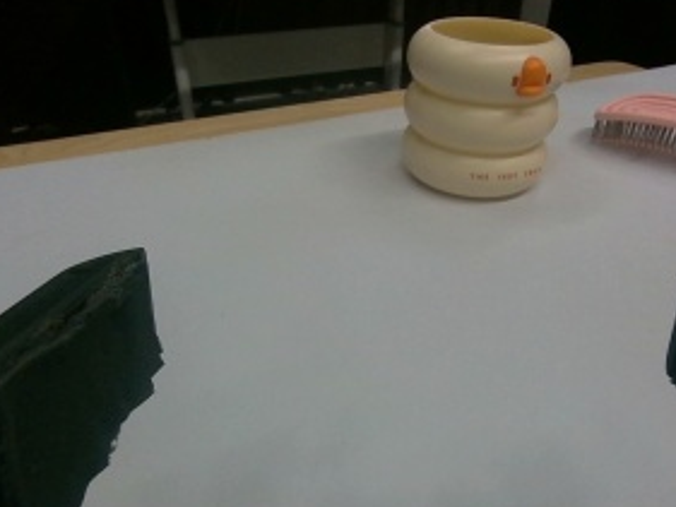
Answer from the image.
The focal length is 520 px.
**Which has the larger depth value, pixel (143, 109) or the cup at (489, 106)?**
Pixel (143, 109), I'd say.

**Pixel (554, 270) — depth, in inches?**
Its depth is about 11.2 in.

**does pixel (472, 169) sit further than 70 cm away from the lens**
Nope.

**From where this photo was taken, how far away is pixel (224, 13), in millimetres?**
I'd estimate 1645 mm.

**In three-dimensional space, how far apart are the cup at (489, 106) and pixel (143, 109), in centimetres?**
Estimated: 166.4 cm.

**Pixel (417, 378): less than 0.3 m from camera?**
Yep.

